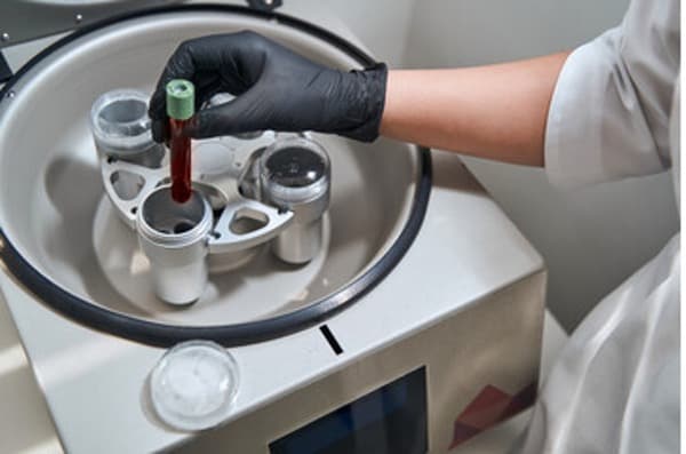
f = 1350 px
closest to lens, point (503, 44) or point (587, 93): point (587, 93)
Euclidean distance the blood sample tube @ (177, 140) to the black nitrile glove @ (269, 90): 0.08m
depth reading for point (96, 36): 1.03m
